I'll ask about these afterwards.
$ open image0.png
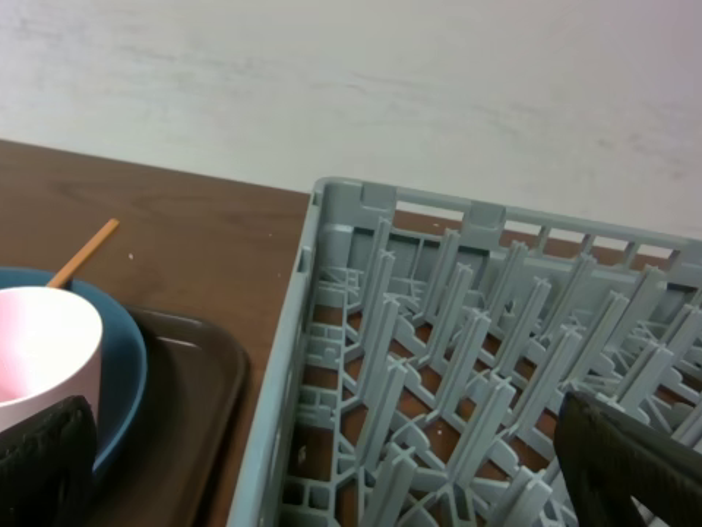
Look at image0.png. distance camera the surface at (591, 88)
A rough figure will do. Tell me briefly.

About 513 millimeters from the camera.

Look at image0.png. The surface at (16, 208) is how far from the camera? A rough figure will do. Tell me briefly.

The depth is 445 millimeters.

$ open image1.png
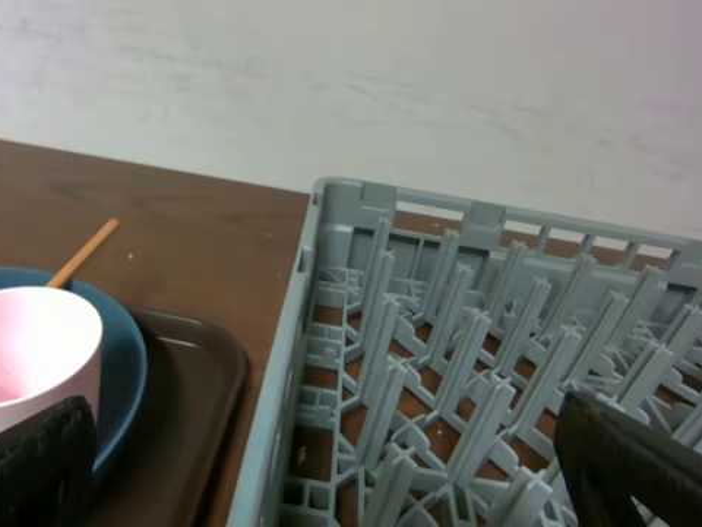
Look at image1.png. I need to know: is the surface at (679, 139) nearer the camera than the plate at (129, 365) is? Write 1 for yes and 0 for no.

0

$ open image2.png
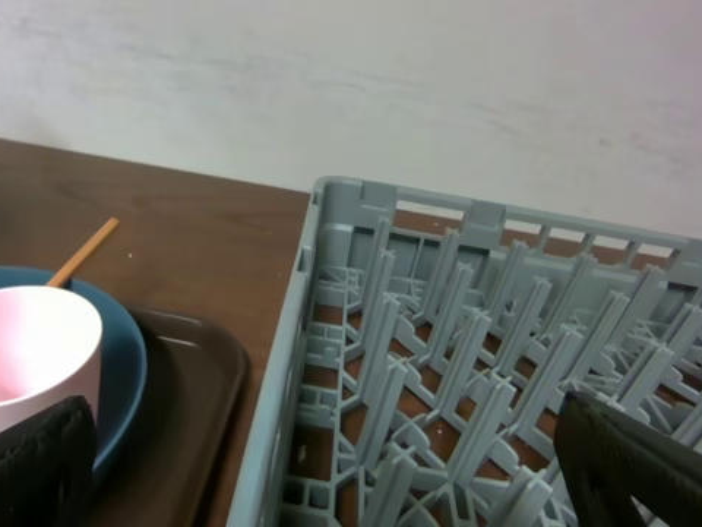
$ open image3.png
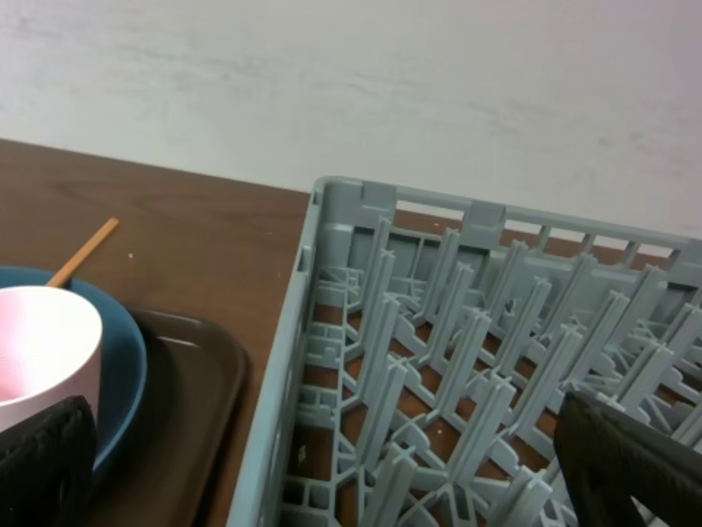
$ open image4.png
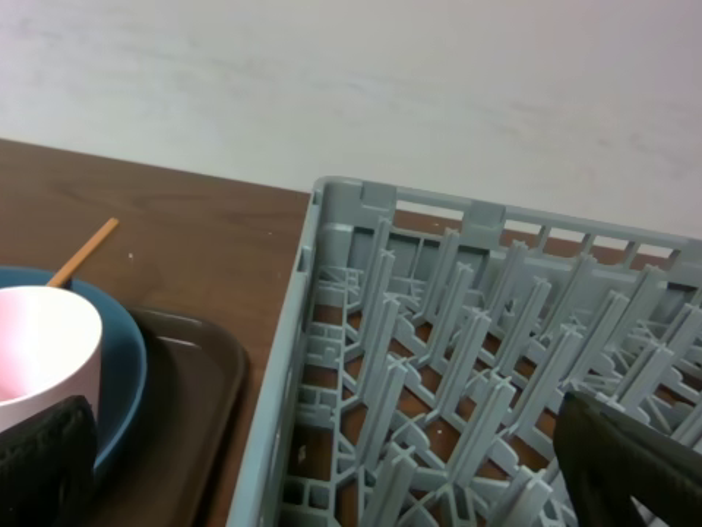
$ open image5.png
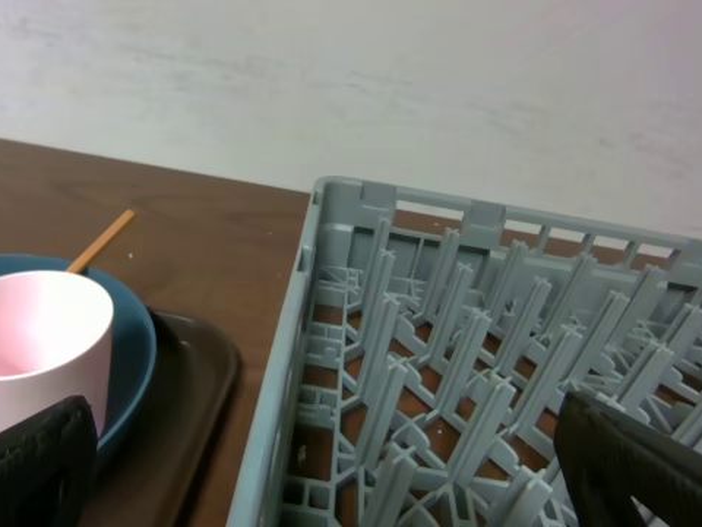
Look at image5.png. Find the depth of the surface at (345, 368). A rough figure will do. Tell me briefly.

It's 334 millimeters away.

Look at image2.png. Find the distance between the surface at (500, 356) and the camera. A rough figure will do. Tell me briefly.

The surface at (500, 356) sits about 356 millimeters away.

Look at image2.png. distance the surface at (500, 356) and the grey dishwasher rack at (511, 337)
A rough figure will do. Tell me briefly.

roughly 18 millimeters

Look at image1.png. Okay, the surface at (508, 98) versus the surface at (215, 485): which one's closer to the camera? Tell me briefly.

The surface at (215, 485) is nearer the lens.

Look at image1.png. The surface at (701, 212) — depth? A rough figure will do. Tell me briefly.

Around 572 millimeters.

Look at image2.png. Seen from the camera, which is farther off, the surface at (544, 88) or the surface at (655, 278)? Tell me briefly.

The surface at (544, 88) is more distant.

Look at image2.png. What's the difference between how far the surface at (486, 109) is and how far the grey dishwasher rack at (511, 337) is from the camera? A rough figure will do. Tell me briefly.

Close to 179 millimeters.

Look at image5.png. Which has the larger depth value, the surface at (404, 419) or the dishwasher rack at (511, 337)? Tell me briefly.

The dishwasher rack at (511, 337) is deeper.

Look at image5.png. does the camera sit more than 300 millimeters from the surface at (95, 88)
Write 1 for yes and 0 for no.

1

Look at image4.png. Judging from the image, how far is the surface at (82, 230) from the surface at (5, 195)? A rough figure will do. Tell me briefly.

My estimate is 111 millimeters.

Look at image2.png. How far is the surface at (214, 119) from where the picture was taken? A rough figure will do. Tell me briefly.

The surface at (214, 119) sits about 552 millimeters away.

